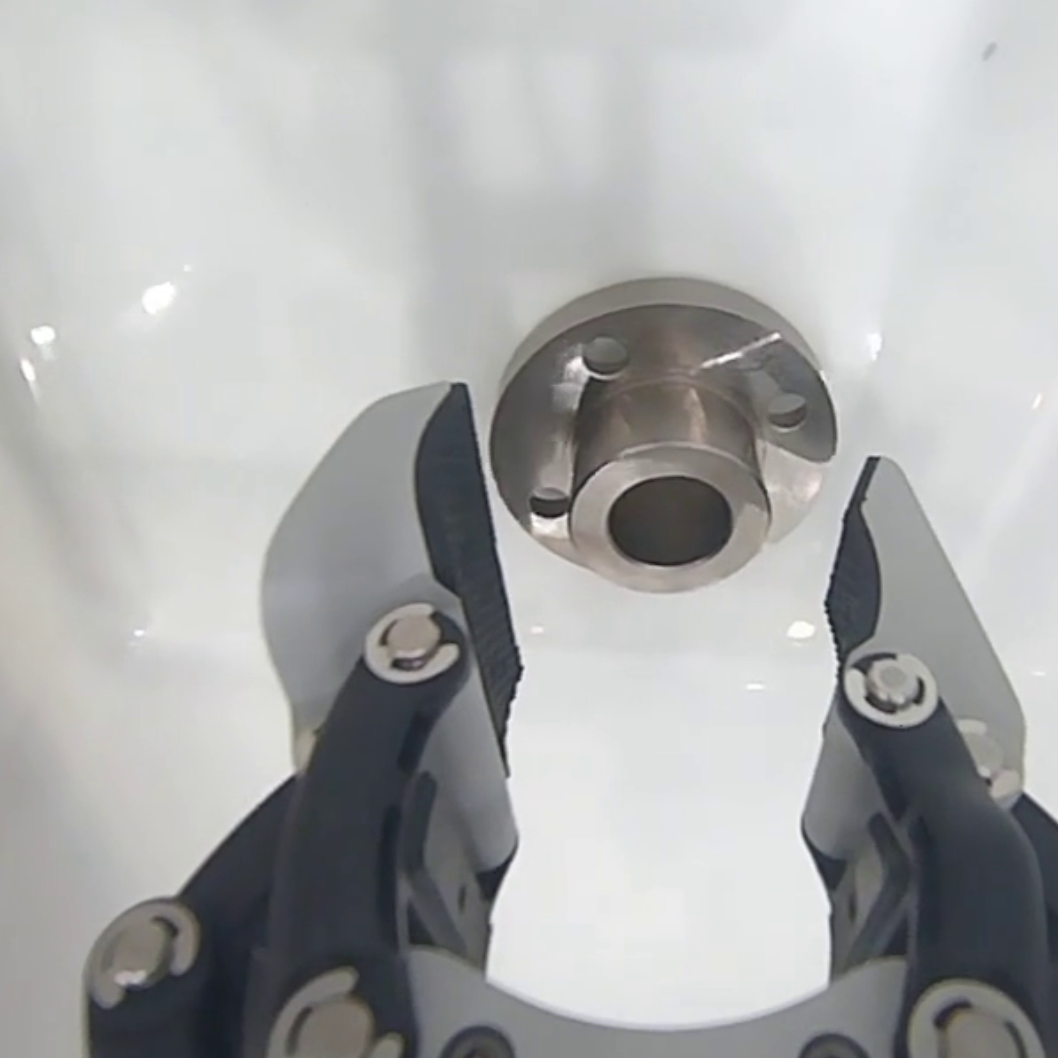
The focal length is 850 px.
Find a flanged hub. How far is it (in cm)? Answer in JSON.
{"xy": [656, 403], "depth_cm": 12.6}
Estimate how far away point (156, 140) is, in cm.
10.9
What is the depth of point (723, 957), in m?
0.28
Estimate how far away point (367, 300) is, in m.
0.12
